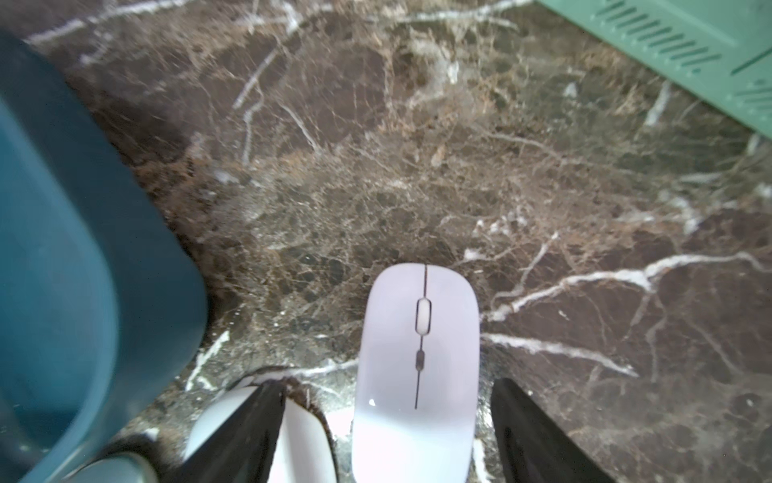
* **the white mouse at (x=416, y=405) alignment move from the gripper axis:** 1.5 centimeters to the right, 3.1 centimeters down
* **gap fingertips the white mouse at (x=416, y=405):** 3.9 centimeters
